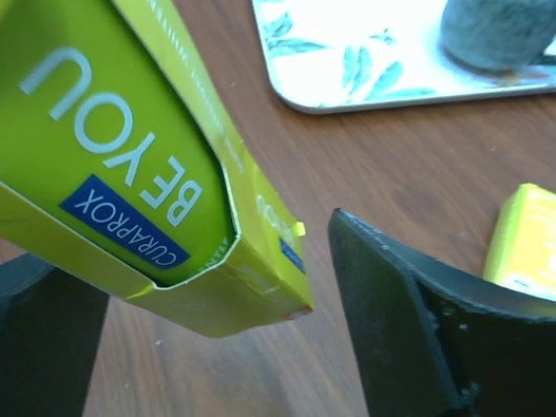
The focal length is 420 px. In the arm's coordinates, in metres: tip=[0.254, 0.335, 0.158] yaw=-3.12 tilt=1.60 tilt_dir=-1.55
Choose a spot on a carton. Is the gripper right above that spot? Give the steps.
Carton: at (53, 111)
Spot straight below the gripper: (240, 352)
Gap right in the picture: about -0.016 m
Gap up in the picture: about -0.044 m (measured in the arm's xy plane; from this camera angle, the point appears above the landing spot)
Picture right, in the arm's axes = (cos(yaw), sin(yaw)) = (cos(-3.12), sin(-3.12)) = (-1.000, -0.022)
Picture up, in the arm's axes = (-sin(yaw), cos(yaw)) = (0.022, -1.000)
Move = gap right * picture right + gap up * picture up = -0.016 * (-1.000, -0.022) + (-0.044) * (0.022, -1.000) = (0.015, 0.044) m
New position = tip + move = (0.254, 0.335) + (0.015, 0.044) = (0.269, 0.379) m
Length of the move = sqrt(0.015^2 + 0.044^2) = 0.046 m
Lined up (within 0.02 m)? 0.046 >= 0.02, so no
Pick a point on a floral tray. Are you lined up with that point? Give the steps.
Floral tray: at (348, 31)
Spot straight below the gripper: (240, 352)
Gap right in the picture: about 0.126 m
Gap up in the picture: about 0.326 m
Picture right, in the arm's axes = (cos(yaw), sin(yaw)) = (cos(-3.12), sin(-3.12)) = (-1.000, -0.022)
Picture up, in the arm's axes = (-sin(yaw), cos(yaw)) = (0.022, -1.000)
Move = gap right * picture right + gap up * picture up = 0.126 * (-1.000, -0.022) + 0.326 * (0.022, -1.000) = (-0.119, -0.329) m
New position = tip + move = (0.254, 0.335) + (-0.119, -0.329) = (0.135, 0.006) m
Length of the move = sqrt((-0.119)^2 + (-0.329)^2) = 0.350 m
Lined up (within 0.02 m)? 0.350 >= 0.02, so no
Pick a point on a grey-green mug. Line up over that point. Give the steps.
Grey-green mug: at (498, 20)
Spot straight below the gripper: (240, 352)
Gap right in the picture: about 0.225 m
Gap up in the picture: about 0.237 m
Picture right, in the arm's axes = (cos(yaw), sin(yaw)) = (cos(-3.12), sin(-3.12)) = (-1.000, -0.022)
Picture up, in the arm's axes = (-sin(yaw), cos(yaw)) = (0.022, -1.000)
Move = gap right * picture right + gap up * picture up = 0.225 * (-1.000, -0.022) + 0.237 * (0.022, -1.000) = (-0.220, -0.242) m
New position = tip + move = (0.254, 0.335) + (-0.220, -0.242) = (0.034, 0.093) m
Length of the move = sqrt((-0.220)^2 + (-0.242)^2) = 0.327 m
Lined up before moving (within 0.02 m)? 0.327 >= 0.02, so no
